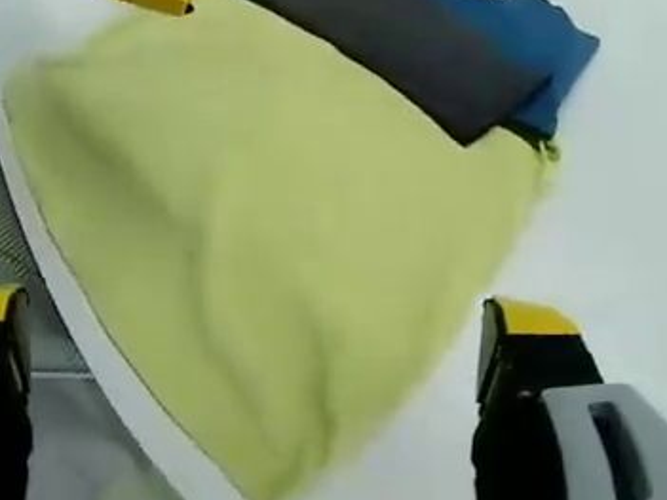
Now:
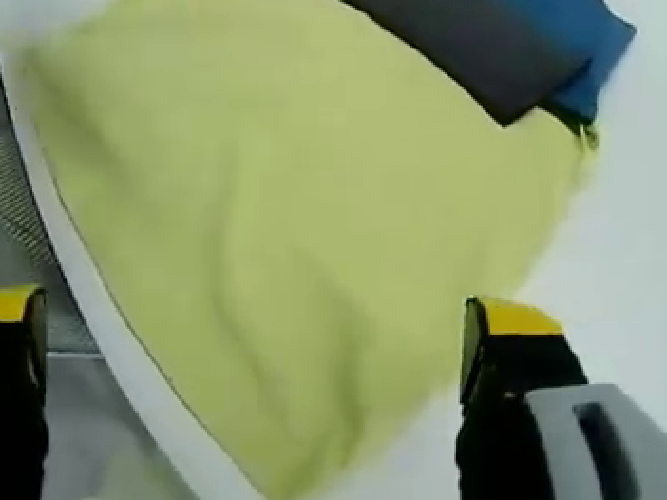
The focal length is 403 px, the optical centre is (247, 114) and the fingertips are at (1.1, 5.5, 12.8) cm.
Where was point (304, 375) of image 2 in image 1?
[280, 383]
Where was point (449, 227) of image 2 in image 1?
[412, 243]
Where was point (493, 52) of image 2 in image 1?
[453, 74]
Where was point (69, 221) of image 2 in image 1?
[52, 243]
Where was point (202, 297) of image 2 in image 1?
[183, 314]
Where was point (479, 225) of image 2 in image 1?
[441, 240]
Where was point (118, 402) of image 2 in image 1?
[111, 422]
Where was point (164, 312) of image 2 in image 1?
[146, 328]
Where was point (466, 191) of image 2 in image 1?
[428, 208]
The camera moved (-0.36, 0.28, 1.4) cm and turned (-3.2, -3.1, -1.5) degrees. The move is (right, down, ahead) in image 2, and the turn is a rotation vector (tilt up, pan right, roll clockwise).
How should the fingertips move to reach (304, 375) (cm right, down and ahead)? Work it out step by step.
Same point in image 1: (280, 383)
Lens distortion: too large to triangulate
Estimated depth ≈ 13.2 cm
Right of the camera ≈ 2.2 cm
Down from the camera ≈ 10.2 cm
From the fingertips = (right, down, depth) - fingertips = (2.2, 10.2, 13.2) - (1.1, 5.5, 12.8) = (1.1, 4.7, 0.4) cm
If I closed now, would that point be between the fingertips? no
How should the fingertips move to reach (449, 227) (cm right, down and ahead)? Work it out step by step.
Same point in image 1: (412, 243)
Lens distortion: too large to triangulate
Estimated depth ≈ 16.0 cm
Right of the camera ≈ 9.1 cm
Down from the camera ≈ 5.1 cm
From the fingertips = (right, down, depth) - fingertips = (9.1, 5.1, 16.0) - (1.1, 5.5, 12.8) = (8.0, -0.4, 3.2) cm
If I closed now, would that point be between the fingertips? no
